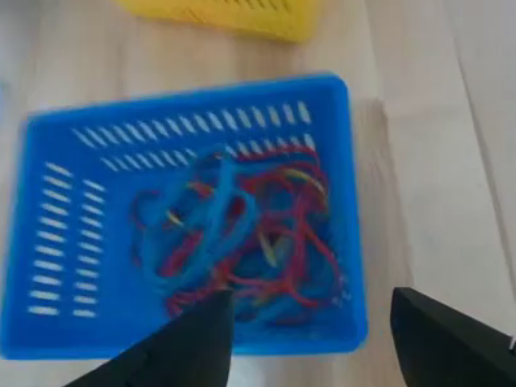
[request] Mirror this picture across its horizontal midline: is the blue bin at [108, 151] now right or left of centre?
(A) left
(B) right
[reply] (A)
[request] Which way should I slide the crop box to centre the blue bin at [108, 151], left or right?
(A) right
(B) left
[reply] (B)
